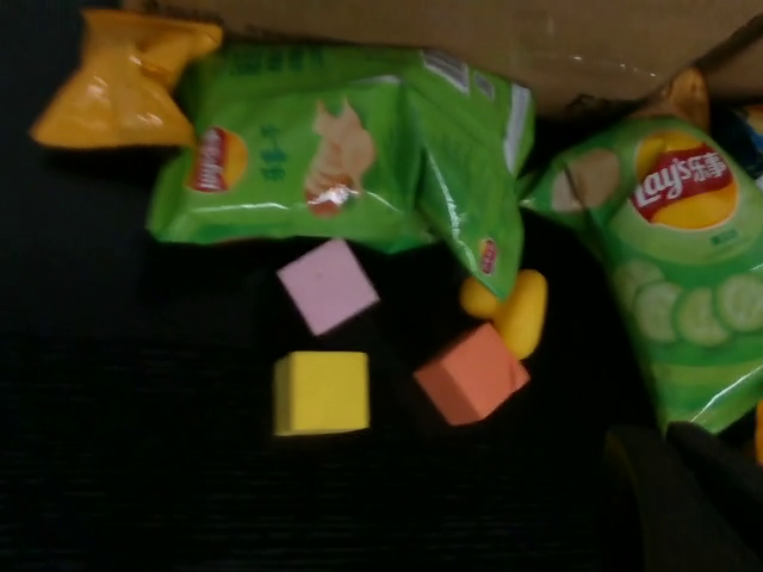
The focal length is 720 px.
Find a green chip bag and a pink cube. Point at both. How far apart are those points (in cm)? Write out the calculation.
Green chip bag: at (388, 149), depth ≈ 34.3 cm
Pink cube: at (329, 288), depth ≈ 36.4 cm
Offset across the image ≈ 7.3 cm
Depth offset = 36.4 - 34.3 = 2.1 cm
Distance = √(offset across the image² + depth offset²) = √(7.3² + 2.1²) = 7.6 cm
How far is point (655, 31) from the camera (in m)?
0.363
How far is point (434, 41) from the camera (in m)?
0.371
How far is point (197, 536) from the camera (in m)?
0.319
